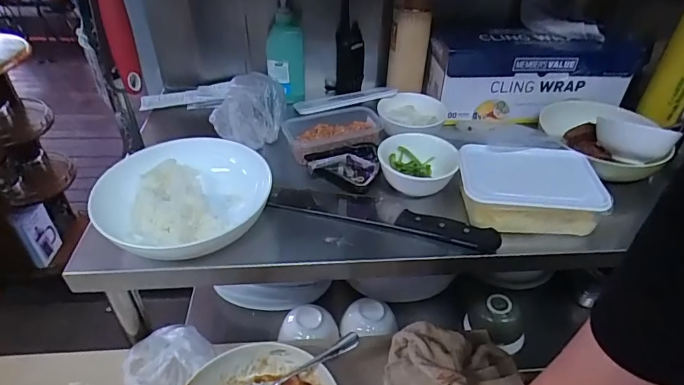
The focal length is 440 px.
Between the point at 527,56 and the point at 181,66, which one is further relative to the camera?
the point at 181,66

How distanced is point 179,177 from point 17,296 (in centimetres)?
161.7

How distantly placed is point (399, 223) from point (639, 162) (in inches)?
16.30

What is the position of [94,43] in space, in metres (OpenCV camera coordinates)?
(-0.308, -0.185, 0.545)

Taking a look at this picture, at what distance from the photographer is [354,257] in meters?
0.543

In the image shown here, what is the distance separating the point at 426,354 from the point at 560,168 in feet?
1.005

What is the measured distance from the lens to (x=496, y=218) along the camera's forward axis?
56.7 centimetres

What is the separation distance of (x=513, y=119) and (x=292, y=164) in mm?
425

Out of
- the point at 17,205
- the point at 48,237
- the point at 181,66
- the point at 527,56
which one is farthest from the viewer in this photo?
the point at 48,237

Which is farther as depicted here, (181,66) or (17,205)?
(17,205)

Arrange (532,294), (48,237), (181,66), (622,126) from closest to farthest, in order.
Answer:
(622,126), (532,294), (181,66), (48,237)

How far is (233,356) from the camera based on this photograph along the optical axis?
574mm

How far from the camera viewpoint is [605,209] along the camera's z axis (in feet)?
1.750

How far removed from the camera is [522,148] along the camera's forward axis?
624mm

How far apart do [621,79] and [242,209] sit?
2.355ft

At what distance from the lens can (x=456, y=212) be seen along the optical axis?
635 mm

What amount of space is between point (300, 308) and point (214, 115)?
1.318ft

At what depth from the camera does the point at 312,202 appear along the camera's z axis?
2.066 feet

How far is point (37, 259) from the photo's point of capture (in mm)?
1700

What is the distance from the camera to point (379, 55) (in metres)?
0.851

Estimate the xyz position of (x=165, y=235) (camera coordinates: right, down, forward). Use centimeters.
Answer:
(-21.2, 5.1, 53.2)

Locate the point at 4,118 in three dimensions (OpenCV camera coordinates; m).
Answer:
(-1.167, -0.257, 1.529)

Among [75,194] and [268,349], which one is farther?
[75,194]
